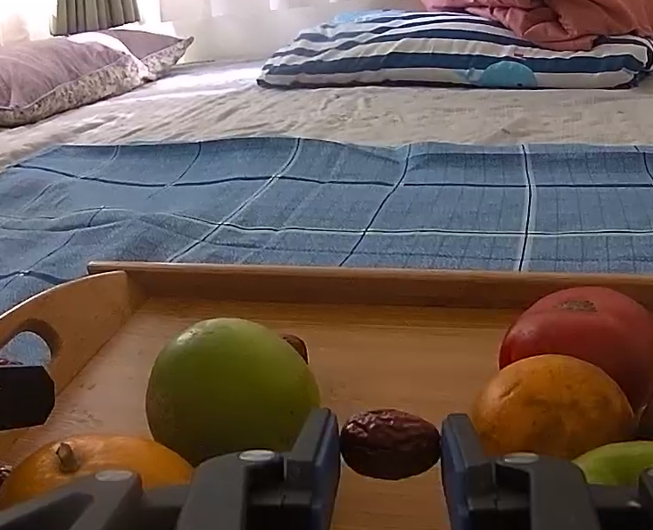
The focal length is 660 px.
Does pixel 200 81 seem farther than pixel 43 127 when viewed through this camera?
Yes

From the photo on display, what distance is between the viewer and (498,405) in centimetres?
19.0

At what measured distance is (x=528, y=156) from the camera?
1.865ft

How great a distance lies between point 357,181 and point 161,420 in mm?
380

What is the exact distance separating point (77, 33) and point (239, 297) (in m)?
1.47

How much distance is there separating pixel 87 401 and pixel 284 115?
2.345 ft

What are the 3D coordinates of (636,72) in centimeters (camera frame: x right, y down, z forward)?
(50.4, -31.9, 97.9)

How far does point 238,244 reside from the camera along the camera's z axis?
45.5 cm

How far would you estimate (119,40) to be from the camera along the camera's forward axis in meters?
1.55

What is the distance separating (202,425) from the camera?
0.20m

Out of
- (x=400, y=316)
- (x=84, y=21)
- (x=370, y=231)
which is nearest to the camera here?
(x=400, y=316)

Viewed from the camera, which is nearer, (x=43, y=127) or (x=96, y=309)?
(x=96, y=309)

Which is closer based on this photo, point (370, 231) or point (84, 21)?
point (370, 231)

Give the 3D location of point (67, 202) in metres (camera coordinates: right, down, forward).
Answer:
(-0.230, -0.055, 0.557)

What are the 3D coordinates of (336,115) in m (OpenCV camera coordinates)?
(0.012, -0.204, 0.896)

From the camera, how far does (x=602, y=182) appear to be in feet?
1.68

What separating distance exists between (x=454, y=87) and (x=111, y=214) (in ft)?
2.38

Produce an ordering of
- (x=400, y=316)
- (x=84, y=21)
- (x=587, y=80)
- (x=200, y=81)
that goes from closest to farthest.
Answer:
1. (x=400, y=316)
2. (x=587, y=80)
3. (x=200, y=81)
4. (x=84, y=21)

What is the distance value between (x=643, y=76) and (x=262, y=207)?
86.1 centimetres

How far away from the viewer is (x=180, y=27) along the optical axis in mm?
1720

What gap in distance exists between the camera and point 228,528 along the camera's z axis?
72 millimetres

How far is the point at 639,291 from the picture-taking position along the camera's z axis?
30.7cm

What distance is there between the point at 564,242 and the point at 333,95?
701mm
